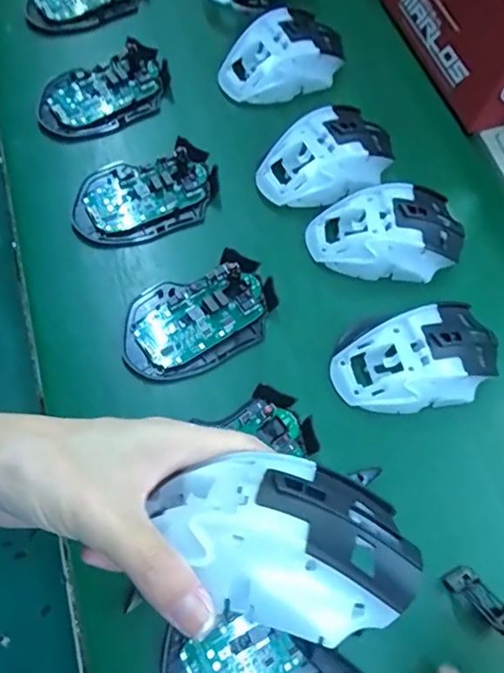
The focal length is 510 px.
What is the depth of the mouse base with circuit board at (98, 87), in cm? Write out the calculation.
Edges: (41, 129), (167, 63)
Actual size ≈ 12.0 cm
Size in the image = sqrt((167 - 41)^2 + (129 - 63)^2) = 142 px
Distance = focal length * actual size / size in the image = 510 * 12.0 / 142 = 43.1 cm
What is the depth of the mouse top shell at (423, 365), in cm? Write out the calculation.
Edges: (329, 376), (498, 344)
Actual size ≈ 11.7 cm
Size in the image = sqrt((498 - 329)^2 + (376 - 344)^2) = 172 px
Distance = focal length * actual size / size in the image = 510 * 11.7 / 172 = 34.7 cm
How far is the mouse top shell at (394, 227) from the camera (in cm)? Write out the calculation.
Edges: (305, 230), (465, 237)
Actual size ≈ 12.0 cm
Size in the image = sqrt((465 - 305)^2 + (237 - 230)^2) = 160 px
Distance = focal length * actual size / size in the image = 510 * 12.0 / 160 = 38.2 cm
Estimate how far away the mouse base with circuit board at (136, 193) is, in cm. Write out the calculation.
Edges: (71, 224), (217, 167)
Actual size ≈ 12.1 cm
Size in the image = sqrt((217 - 71)^2 + (224 - 167)^2) = 157 px
Distance = focal length * actual size / size in the image = 510 * 12.1 / 157 = 39.3 cm
